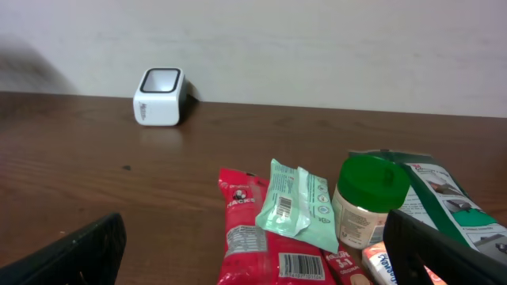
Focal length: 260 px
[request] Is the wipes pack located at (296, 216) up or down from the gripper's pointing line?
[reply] Down
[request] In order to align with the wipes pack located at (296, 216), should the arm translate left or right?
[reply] Right
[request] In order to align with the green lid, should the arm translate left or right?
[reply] Right
